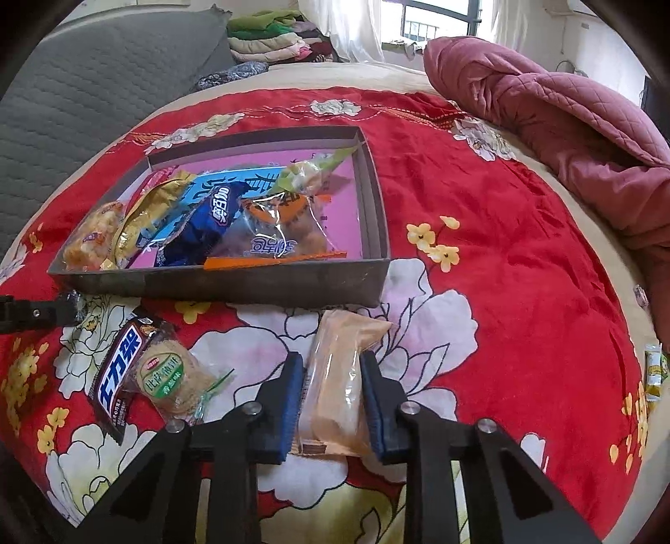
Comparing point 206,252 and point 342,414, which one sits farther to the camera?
point 206,252

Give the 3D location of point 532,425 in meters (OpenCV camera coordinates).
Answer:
(0.102, 0.067, 0.087)

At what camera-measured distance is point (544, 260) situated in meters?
0.174

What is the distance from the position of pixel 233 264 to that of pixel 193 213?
48 millimetres

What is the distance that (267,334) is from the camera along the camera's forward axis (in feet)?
0.434

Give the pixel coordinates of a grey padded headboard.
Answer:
(84,84)

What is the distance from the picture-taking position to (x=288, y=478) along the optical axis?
0.086 meters

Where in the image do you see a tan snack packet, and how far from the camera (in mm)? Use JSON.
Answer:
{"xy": [335, 376], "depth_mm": 103}

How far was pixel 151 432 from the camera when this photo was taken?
0.309 feet

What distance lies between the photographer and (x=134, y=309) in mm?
137

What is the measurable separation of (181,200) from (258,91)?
1.577 ft

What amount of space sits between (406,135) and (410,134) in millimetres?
12

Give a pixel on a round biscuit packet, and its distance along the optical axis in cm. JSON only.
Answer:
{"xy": [171, 376], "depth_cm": 9.9}

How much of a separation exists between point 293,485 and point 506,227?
25.3 centimetres

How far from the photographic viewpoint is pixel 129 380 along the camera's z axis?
0.102 metres

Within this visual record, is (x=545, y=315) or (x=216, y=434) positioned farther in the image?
(x=545, y=315)

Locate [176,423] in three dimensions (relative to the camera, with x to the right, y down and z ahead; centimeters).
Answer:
(-5.0, 4.2, 6.3)

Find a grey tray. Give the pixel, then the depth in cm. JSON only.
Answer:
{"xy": [235, 280], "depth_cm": 12.7}

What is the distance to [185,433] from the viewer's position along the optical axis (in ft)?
0.199

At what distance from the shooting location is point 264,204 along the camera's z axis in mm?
134

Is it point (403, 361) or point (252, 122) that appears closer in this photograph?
point (403, 361)

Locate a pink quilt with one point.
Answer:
(565, 117)
